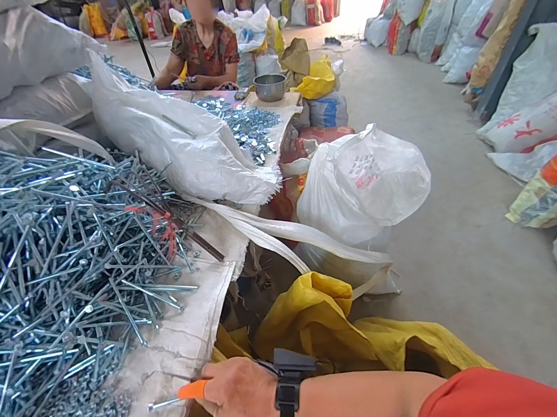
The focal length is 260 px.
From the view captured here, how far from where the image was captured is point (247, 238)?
2.086 feet

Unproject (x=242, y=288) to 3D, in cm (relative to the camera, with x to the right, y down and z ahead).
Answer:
(-14.0, 31.3, 100.9)

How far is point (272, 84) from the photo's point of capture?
1186 millimetres

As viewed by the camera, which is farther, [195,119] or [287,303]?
[195,119]

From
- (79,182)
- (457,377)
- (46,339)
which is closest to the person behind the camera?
(457,377)

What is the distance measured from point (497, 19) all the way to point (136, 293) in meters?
2.197

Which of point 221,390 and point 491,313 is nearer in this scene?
point 221,390

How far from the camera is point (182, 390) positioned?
1.274 feet

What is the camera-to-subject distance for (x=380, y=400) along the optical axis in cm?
33.7

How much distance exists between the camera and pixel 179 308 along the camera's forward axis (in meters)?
0.510

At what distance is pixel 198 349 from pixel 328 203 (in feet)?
1.771

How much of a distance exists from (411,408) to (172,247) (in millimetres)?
520

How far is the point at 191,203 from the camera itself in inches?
28.93

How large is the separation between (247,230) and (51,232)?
0.370 m

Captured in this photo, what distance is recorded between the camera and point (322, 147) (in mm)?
784

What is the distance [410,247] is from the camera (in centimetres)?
114.6

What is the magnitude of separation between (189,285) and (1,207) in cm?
33.7

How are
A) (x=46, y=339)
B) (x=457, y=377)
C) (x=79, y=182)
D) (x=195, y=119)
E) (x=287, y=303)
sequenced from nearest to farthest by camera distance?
(x=457, y=377)
(x=46, y=339)
(x=79, y=182)
(x=287, y=303)
(x=195, y=119)

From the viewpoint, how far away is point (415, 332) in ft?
2.011

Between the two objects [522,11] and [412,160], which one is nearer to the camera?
[412,160]

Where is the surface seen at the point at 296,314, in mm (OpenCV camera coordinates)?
(47, 269, 653)

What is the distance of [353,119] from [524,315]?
1.645m

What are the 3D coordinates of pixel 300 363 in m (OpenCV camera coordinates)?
(0.034, 0.246, 0.407)
